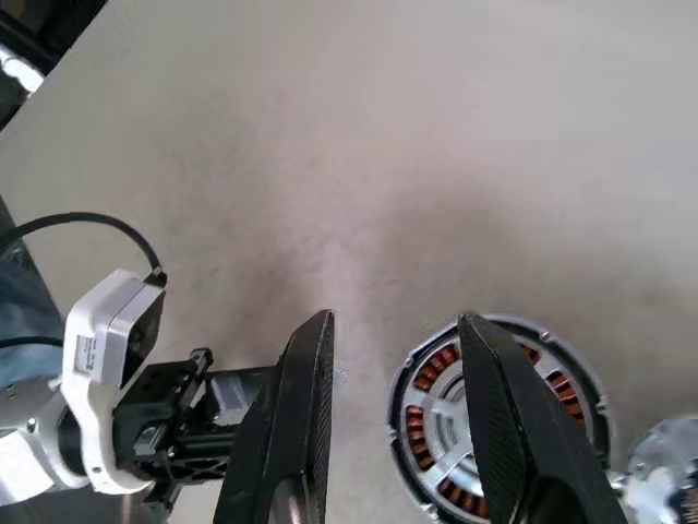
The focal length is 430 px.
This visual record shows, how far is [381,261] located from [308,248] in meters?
0.053

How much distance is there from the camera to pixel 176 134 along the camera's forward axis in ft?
1.356

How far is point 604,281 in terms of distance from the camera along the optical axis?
205mm

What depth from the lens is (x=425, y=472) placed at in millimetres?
184

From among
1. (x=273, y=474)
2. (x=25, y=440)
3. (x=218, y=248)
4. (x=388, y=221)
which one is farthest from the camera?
(x=218, y=248)

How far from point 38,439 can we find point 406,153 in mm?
249

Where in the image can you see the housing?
[445,429]

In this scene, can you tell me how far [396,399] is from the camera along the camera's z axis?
206mm

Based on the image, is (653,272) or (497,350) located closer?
(497,350)

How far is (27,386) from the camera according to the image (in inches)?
8.86

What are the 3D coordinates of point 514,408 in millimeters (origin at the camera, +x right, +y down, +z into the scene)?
(28, 24, 70)

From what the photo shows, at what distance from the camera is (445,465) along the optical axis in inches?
7.13

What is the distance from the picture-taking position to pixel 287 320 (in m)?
0.272

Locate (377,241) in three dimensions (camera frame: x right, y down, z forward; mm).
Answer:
(21, -11, 261)

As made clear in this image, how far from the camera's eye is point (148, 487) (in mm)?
202

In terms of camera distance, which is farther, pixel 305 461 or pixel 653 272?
pixel 653 272

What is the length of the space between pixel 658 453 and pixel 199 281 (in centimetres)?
29.0

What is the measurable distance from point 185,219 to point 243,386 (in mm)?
190
